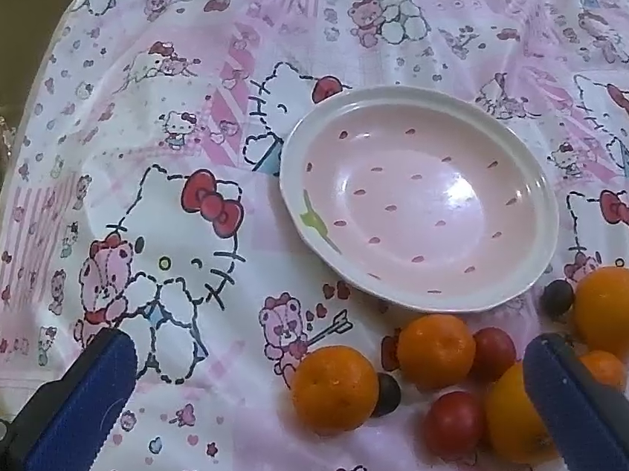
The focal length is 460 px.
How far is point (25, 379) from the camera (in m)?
0.211
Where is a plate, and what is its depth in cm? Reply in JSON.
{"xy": [537, 202], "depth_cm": 31.6}
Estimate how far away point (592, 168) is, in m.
0.350
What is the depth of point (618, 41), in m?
0.497
